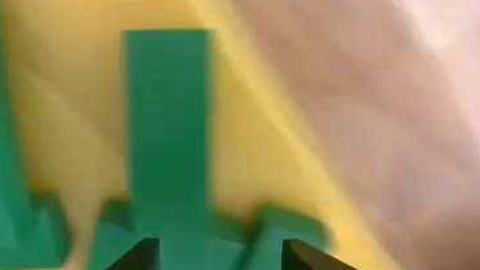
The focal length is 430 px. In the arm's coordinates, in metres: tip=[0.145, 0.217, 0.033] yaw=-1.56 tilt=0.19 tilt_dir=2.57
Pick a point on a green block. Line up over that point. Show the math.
Green block: at (167, 118)
Spot straight below the gripper: (237, 175)
Error right in the picture ≈ -0.021 m
Error up in the picture ≈ 0.026 m
Picture right, in the arm's axes = (cos(yaw), sin(yaw)) = (cos(-1.56), sin(-1.56)) = (0.011, -1.000)
Picture up, in the arm's axes = (-sin(yaw), cos(yaw)) = (1.000, 0.011)
Move = error right × picture right + error up × picture up = -0.021 × (0.011, -1.000) + 0.026 × (1.000, 0.011) = (0.026, 0.021) m
Goal = tip + move = (0.145, 0.217) + (0.026, 0.021) = (0.171, 0.238) m
Length of the move = √(0.026² + 0.021²) = 0.033 m
Lined up before the move (within 0.02 m)? 0.033 ≥ 0.02, so no
